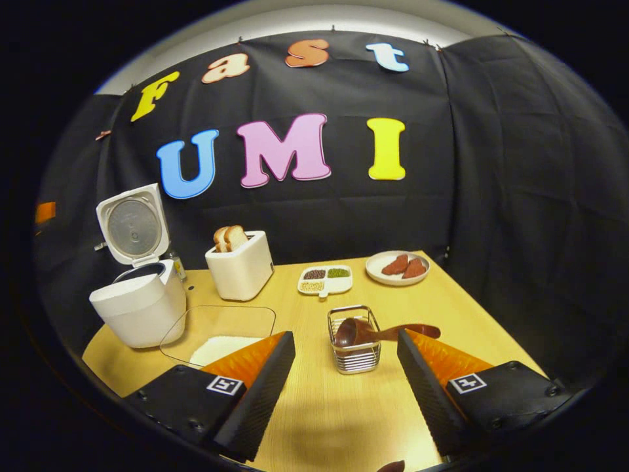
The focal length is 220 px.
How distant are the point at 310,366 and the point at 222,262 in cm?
36.5

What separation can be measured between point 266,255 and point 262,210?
0.24 metres

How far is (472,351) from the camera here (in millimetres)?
233

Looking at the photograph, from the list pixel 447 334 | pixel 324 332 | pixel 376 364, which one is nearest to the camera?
pixel 376 364

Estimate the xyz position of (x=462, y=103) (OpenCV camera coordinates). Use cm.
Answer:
(64.1, -71.5, 58.5)

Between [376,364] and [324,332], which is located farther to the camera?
[324,332]

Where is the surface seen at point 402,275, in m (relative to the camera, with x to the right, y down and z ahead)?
(0.252, 0.131, 0.557)

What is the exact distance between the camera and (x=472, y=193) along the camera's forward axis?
687 mm

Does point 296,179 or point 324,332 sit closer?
point 324,332

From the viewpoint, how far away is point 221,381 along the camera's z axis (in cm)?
6.7

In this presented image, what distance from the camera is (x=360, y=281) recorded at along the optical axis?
0.57 metres

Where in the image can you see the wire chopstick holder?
(355, 351)

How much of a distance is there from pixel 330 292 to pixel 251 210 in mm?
495

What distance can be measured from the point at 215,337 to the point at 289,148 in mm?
737

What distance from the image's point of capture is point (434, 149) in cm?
72.7

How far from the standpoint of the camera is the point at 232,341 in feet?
1.24

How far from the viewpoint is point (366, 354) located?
0.841ft

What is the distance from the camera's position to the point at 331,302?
496 mm
